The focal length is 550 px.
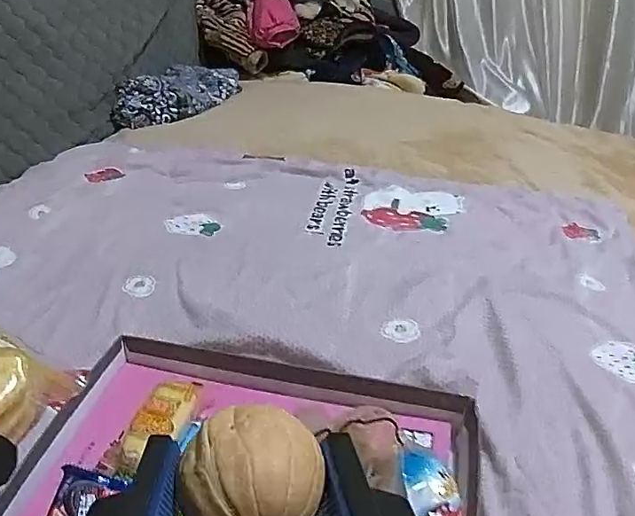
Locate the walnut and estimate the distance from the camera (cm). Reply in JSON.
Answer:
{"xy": [252, 478], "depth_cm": 9.5}

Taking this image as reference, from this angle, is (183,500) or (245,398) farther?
(245,398)

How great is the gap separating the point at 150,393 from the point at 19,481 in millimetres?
123

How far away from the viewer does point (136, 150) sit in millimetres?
935

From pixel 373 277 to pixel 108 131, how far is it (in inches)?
34.79

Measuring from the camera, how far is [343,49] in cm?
177.4

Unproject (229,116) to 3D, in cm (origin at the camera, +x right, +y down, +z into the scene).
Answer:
(-19.9, -33.2, 123.0)

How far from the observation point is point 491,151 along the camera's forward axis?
108.3cm

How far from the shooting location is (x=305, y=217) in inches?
28.19

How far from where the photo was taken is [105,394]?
0.42m

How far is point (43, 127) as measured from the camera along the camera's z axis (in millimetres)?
974

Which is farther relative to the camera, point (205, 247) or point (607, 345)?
point (205, 247)

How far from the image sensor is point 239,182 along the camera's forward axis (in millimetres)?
808

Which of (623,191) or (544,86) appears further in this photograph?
(544,86)

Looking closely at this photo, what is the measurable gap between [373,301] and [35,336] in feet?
1.11

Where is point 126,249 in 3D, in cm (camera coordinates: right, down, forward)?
(-22.4, -1.2, 61.5)

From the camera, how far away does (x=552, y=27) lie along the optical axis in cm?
213.8

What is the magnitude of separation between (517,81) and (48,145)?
199.7 cm
